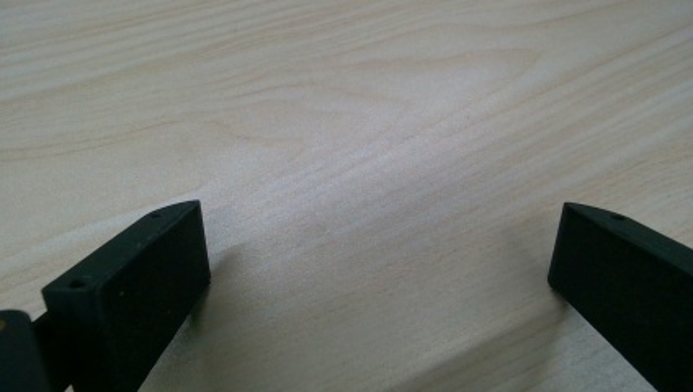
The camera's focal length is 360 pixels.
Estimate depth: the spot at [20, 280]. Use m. Maybe 0.120 meters.
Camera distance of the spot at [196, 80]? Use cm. Depth: 15.7 centimeters.
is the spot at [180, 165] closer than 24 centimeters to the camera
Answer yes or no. Yes.
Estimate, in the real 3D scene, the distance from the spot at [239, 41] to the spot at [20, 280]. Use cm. approx 12.8 centimeters
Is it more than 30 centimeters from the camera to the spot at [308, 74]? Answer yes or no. No.
